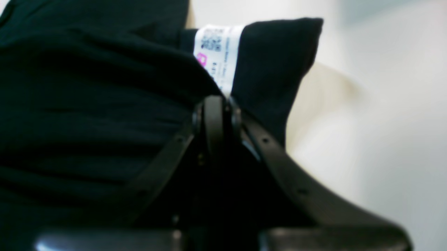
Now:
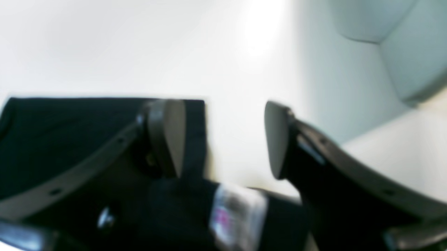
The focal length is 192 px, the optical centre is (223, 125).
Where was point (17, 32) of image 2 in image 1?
out of view
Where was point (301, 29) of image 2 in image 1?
out of view
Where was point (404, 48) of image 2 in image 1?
out of view
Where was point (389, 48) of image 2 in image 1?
out of view
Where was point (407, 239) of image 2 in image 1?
on the gripper
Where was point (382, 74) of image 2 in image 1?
out of view
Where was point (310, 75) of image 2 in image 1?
out of view
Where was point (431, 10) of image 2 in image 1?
out of view
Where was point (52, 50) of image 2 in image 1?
out of view
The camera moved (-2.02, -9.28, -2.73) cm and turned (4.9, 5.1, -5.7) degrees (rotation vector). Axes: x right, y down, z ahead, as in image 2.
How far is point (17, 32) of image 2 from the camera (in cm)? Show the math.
In image 1: out of view, so can't triangulate
Estimated depth ≈ 22.0 cm
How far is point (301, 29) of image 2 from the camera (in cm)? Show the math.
In image 1: out of view, so can't triangulate
Estimated depth ≈ 26.5 cm
